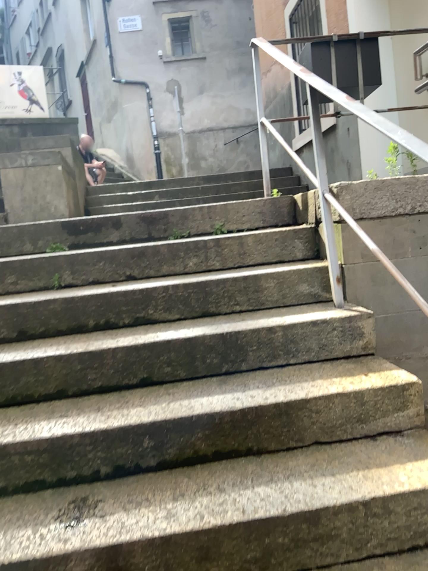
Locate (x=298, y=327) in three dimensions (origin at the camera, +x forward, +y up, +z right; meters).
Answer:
(1.83, -0.19, 0.33)

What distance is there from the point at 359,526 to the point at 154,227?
1.84m

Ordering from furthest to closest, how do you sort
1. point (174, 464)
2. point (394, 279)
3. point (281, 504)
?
point (394, 279) → point (174, 464) → point (281, 504)

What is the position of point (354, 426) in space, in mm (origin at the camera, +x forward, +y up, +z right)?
(1531, -470, 453)

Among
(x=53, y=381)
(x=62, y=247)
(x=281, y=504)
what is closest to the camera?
(x=281, y=504)

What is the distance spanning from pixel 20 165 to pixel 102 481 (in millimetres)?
3221

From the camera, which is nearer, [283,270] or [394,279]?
[394,279]

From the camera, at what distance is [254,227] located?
2600mm

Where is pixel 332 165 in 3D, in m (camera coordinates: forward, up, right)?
(4.57, 1.09, 1.14)

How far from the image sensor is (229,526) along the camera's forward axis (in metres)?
1.20

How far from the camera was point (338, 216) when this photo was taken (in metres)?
1.92

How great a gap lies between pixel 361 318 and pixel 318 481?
74cm

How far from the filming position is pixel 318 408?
4.93 ft

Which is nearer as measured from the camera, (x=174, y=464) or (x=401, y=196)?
(x=174, y=464)

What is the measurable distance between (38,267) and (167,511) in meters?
1.44

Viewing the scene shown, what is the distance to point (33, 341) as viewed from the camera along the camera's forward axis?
75.4 inches

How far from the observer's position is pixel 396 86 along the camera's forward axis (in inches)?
158

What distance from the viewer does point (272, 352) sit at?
5.90ft

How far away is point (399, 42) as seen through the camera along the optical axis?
3.94m

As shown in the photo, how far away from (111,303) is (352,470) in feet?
3.81

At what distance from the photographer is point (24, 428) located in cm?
148

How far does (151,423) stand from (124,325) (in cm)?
66

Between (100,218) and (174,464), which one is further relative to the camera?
(100,218)
